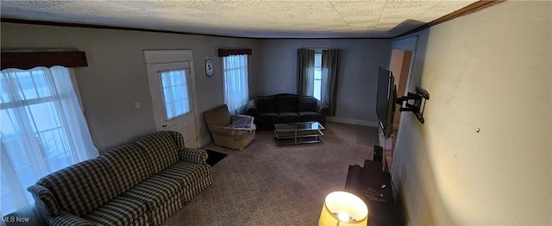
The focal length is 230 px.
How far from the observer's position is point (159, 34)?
3.44 meters

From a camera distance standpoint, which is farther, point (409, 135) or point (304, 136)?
point (304, 136)

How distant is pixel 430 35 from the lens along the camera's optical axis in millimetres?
1897

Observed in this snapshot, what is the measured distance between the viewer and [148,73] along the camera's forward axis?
11.0 feet

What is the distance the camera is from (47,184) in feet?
6.88

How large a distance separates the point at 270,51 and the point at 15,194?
17.6 ft

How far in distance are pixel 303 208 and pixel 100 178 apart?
235cm

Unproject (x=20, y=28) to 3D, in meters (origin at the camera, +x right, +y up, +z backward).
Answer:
(-2.27, 0.75, -2.01)

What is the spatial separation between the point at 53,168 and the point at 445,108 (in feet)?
11.6

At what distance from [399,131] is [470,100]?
185 centimetres

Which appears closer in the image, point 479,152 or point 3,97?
point 479,152

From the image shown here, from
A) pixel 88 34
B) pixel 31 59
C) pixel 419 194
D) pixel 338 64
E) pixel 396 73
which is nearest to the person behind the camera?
pixel 419 194

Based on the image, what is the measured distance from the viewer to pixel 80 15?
1643 mm

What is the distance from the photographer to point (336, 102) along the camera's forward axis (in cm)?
611

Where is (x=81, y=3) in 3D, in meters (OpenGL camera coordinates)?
(-0.99, 0.56, -1.15)

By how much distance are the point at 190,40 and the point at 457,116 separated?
3968 mm

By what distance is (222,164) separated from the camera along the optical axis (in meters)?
3.96

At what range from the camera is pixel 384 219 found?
1.92 m

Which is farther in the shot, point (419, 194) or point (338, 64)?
point (338, 64)

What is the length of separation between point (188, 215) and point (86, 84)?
6.32 feet

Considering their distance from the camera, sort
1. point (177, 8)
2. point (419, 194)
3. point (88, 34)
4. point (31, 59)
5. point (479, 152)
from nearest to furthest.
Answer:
point (479, 152), point (177, 8), point (419, 194), point (31, 59), point (88, 34)

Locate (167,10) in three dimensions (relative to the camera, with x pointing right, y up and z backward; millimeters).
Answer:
(-639, 603, -1334)

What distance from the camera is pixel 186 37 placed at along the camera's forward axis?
393cm
